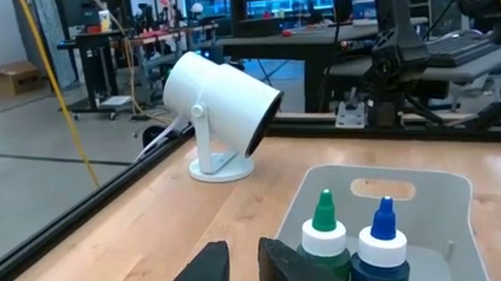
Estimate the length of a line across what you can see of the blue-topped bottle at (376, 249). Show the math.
Physical size ≈ 2.7 cm
Edge pixels: (358, 249), (405, 249)
Size in the image = 405 − 358 = 47 px
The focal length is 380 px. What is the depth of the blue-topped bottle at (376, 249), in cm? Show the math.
Depth = focal length × physical size / size in the image = 380 × 2.7 / 47 = 21.8 cm
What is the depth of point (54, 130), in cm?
377.1
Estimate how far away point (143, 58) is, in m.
3.767
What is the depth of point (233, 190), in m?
0.538
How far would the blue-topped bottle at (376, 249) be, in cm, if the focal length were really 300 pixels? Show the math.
Depth = focal length × physical size / size in the image = 300 × 2.7 / 47 = 17.2 cm
